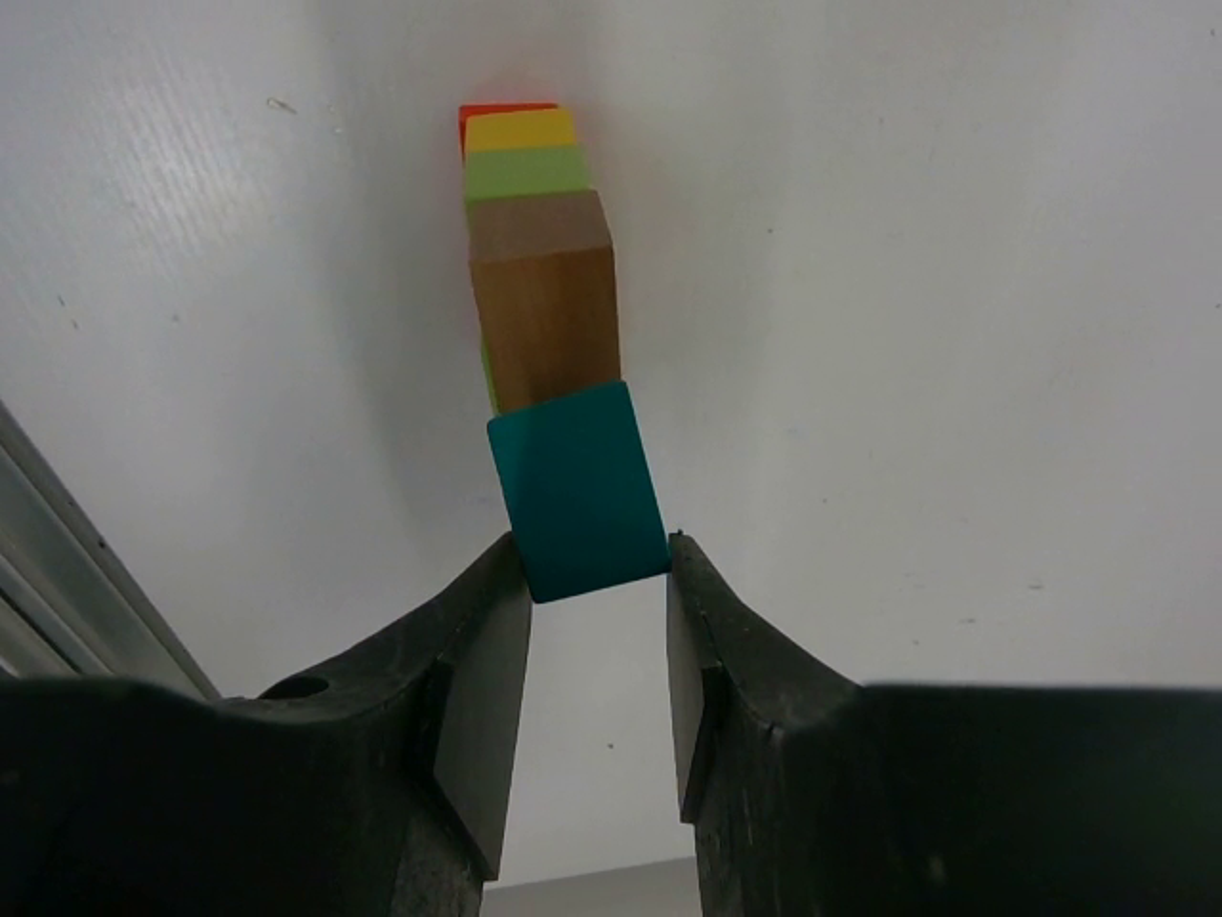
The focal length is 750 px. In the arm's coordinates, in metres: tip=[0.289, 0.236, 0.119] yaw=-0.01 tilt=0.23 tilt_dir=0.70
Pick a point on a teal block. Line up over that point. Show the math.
Teal block: at (569, 453)
Where the gripper would land: (550, 290)
Error right in the image ≈ -0.004 m
Error up in the image ≈ 0.027 m (measured parallel to the ground, though from here the point appears below the landing spot)
Image right, in the arm's axes = (cos(yaw), sin(yaw)) = (cos(-0.01), sin(-0.01)) = (1.000, -0.010)
Image up, in the arm's axes = (-sin(yaw), cos(yaw)) = (0.010, 1.000)
Move = error right × image right + error up × image up = -0.004 × (1.000, -0.010) + 0.027 × (0.010, 1.000) = (-0.004, 0.027) m
New position = tip + move = (0.289, 0.236) + (-0.004, 0.027) = (0.285, 0.263) m
Distance to move = √((-0.004)² + 0.027²) = 0.027 m
Lined up before the move (within 0.02 m)? 0.027 ≥ 0.02, so no
